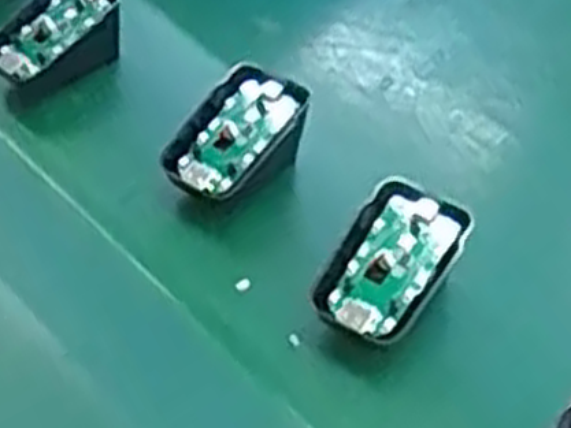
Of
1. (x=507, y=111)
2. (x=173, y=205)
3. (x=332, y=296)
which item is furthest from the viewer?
(x=507, y=111)

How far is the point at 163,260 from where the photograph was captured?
482 mm

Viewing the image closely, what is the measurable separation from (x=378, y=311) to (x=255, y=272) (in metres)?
0.071

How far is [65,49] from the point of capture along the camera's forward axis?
1.811 ft

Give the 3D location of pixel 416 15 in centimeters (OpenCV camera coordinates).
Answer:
(7.6, -11.5, 64.5)

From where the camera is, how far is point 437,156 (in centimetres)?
53.5

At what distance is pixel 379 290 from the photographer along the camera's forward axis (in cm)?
44.2

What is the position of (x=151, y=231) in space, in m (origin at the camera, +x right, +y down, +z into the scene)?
(-0.062, 0.008, 0.500)

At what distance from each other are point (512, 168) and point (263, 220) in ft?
0.413

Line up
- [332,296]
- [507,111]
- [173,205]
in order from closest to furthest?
[332,296] < [173,205] < [507,111]

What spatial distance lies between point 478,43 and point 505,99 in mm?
57

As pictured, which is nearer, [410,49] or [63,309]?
[63,309]

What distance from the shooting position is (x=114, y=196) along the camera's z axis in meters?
0.516

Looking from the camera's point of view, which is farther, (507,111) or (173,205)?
(507,111)

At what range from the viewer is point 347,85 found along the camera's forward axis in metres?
0.580

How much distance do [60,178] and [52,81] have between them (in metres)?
0.056

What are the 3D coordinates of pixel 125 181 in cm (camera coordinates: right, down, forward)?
(-7.6, -1.6, 51.7)

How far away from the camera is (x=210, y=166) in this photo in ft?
1.637

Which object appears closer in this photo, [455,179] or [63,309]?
[63,309]

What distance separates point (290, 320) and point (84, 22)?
20.5 centimetres

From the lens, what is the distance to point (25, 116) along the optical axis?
563 millimetres

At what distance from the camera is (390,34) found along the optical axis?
2.040 ft

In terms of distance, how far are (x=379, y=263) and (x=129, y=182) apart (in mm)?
136
